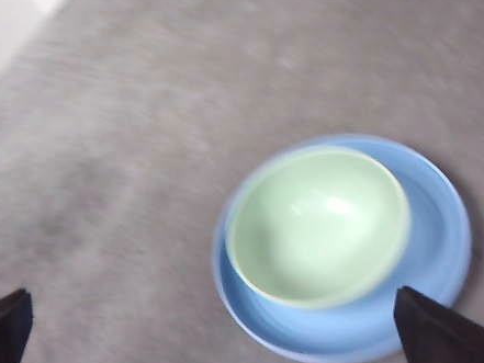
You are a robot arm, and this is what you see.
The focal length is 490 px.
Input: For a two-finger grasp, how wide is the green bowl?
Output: 0.138 meters or so.
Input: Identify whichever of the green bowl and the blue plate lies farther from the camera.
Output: The green bowl is the farther one.
